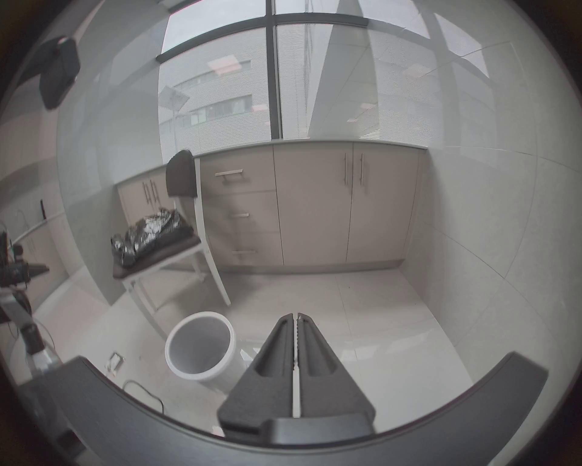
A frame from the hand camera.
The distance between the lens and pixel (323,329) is 65 cm.
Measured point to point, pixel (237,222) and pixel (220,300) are 47 cm apart.
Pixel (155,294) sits 84 cm from the camera.
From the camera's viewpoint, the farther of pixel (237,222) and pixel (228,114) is pixel (228,114).
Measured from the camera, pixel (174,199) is 75 cm away.
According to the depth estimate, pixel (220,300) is 84 cm from the camera.
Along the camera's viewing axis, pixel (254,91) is 90 cm out.
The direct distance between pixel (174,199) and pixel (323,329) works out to 103 cm.
